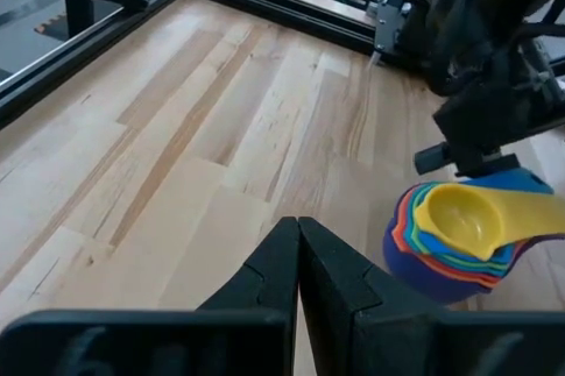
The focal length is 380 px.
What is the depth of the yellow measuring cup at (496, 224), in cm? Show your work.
Real size ≈ 9.1 cm
Edges: (413, 215), (559, 232)
Apparent size = √((559 - 413)² + (232 - 215)²) = 147 px
Depth = focal length × real size / apparent size = 380 × 9.1 / 147 = 23.5 cm
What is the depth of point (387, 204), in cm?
36.1
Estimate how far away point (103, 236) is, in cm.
26.7
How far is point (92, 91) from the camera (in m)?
0.372
